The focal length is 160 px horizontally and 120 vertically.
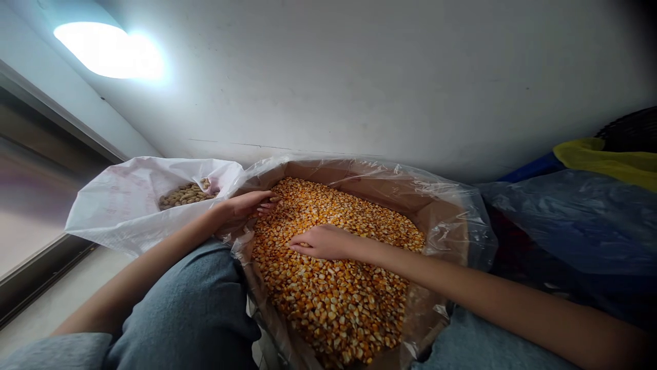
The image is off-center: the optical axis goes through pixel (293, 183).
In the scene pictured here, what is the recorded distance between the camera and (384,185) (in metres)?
0.453

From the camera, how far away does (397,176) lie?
407 mm

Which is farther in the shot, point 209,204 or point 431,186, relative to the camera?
point 431,186

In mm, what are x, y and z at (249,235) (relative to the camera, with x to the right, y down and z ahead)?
(-85, 135, 315)

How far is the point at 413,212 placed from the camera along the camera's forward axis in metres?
0.460

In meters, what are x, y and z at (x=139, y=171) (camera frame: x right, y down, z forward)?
(-0.451, -0.049, 0.477)

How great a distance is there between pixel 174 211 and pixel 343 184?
0.447 meters

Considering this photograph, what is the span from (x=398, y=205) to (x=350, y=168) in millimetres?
209

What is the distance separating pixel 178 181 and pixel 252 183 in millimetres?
348

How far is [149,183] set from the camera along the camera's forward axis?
469 millimetres

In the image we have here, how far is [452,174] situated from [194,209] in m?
0.643

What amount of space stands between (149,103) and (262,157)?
0.352m

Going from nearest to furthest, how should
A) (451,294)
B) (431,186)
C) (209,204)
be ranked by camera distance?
(451,294) → (209,204) → (431,186)

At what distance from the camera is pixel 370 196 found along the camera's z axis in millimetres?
519

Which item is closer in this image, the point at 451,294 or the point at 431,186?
the point at 451,294

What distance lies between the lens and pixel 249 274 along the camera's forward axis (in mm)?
233

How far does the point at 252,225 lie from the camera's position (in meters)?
0.373

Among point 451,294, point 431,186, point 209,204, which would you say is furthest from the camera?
point 431,186

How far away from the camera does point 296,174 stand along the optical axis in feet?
1.587

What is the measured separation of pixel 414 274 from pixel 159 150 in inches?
33.60

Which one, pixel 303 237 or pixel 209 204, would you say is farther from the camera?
pixel 209 204

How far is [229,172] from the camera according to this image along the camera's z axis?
55.3 centimetres

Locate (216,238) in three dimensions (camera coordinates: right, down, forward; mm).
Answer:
(-139, 133, 294)
